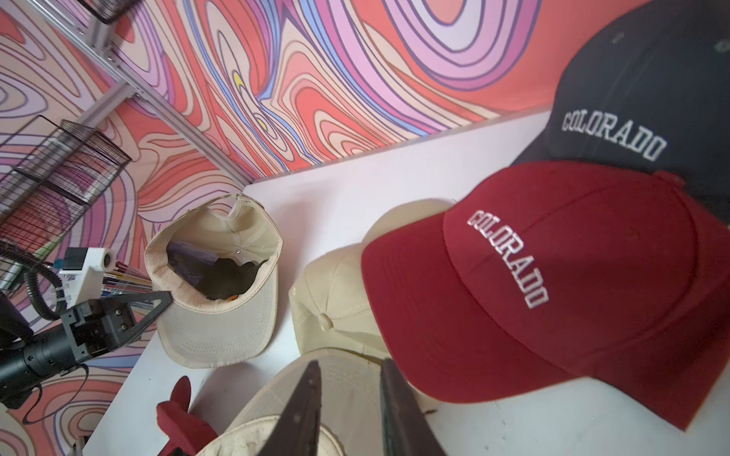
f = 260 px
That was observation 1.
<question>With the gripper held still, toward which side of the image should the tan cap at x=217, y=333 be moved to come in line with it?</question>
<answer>Right</answer>
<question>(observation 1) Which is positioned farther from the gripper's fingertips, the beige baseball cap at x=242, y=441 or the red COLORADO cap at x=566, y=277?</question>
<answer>The beige baseball cap</answer>
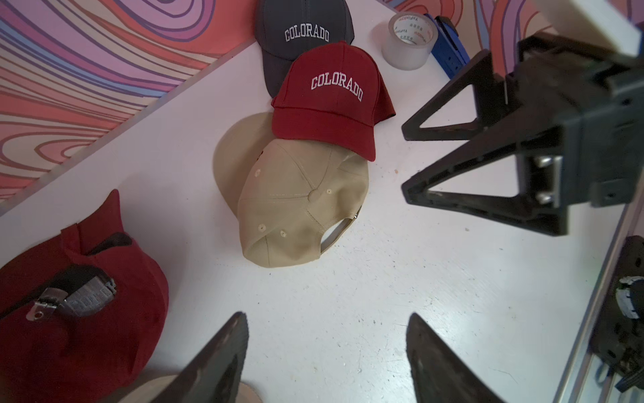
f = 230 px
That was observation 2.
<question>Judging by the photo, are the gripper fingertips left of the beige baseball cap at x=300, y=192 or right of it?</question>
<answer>Right</answer>
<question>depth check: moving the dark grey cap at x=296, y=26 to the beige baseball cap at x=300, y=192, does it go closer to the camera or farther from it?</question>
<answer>Closer</answer>
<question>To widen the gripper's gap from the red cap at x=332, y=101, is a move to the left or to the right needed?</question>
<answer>Left</answer>
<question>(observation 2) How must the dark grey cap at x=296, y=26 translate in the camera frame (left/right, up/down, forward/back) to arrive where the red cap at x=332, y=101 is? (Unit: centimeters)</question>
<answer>5.9 cm right, 14.5 cm down, 6.0 cm back</answer>
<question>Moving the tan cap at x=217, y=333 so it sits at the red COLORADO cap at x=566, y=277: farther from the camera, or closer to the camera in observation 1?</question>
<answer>Closer</answer>
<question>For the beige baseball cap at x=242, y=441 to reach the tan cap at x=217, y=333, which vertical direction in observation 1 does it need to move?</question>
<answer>Up</answer>
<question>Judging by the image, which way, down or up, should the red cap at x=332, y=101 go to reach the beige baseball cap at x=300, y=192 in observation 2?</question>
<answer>Down</answer>
